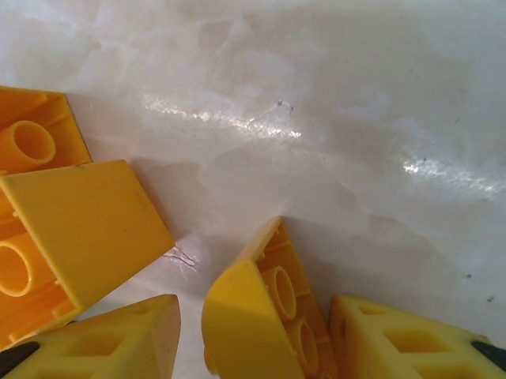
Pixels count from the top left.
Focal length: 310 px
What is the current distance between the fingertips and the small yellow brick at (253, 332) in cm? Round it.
Around 3 cm
